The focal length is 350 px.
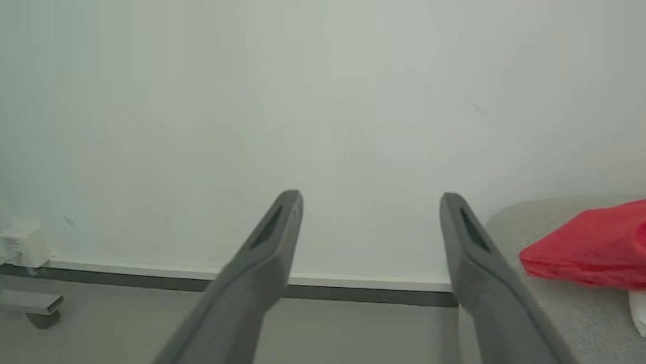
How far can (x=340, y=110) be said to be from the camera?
0.610 metres

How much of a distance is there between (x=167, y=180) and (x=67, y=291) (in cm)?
44.6

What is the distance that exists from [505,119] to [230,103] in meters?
0.476

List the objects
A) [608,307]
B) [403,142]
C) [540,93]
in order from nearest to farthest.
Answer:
[608,307] → [540,93] → [403,142]

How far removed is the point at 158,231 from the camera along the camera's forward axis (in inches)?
33.27

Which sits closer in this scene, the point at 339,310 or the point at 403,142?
the point at 403,142

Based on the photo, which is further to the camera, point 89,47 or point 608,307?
point 89,47

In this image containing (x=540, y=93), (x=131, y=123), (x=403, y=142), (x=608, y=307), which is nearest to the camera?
(x=608, y=307)

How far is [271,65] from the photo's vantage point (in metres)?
0.609

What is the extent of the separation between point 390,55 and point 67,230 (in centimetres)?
86.0

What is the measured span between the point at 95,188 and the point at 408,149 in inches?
26.80

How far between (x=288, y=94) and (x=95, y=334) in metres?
0.664

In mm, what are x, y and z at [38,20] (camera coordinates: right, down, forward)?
(-512, -292, 693)

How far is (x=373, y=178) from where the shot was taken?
2.132ft

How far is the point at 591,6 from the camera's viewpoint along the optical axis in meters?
0.436

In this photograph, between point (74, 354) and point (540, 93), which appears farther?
point (74, 354)

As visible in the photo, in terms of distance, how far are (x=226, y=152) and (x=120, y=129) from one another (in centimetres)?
22.0

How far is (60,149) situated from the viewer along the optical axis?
32.02 inches

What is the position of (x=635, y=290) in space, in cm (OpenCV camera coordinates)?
(24.1, 8.5, 23.7)

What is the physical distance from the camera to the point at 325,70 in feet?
1.929

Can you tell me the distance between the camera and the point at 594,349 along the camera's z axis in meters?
0.235

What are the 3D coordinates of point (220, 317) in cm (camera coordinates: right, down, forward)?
(-2.0, 2.7, 7.4)

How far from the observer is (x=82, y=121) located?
766 millimetres
